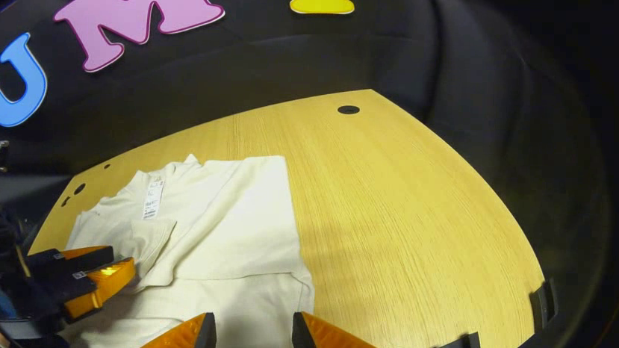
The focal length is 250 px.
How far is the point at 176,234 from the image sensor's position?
0.31 metres

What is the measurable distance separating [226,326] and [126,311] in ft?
0.52

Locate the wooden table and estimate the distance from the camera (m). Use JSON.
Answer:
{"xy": [408, 222], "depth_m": 0.299}

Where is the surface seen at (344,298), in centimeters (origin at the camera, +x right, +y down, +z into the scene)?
(4.6, 14.5, 22.3)

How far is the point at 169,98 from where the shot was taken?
54.9 cm

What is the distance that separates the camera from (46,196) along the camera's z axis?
48.8 centimetres

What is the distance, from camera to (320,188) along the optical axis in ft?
1.22

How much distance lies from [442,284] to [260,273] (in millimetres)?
220

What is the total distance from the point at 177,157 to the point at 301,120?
325 mm

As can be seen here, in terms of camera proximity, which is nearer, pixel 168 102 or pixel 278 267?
pixel 278 267

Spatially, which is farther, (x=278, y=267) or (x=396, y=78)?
(x=396, y=78)

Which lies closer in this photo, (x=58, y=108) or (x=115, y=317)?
(x=115, y=317)

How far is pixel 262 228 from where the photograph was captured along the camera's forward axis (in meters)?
0.31

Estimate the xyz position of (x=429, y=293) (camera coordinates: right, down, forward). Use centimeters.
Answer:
(14.6, 13.6, 21.5)

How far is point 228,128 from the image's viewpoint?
608mm

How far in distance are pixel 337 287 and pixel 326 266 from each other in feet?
0.11

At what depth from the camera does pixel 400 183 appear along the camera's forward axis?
36.5cm

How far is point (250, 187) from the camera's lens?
1.224 feet
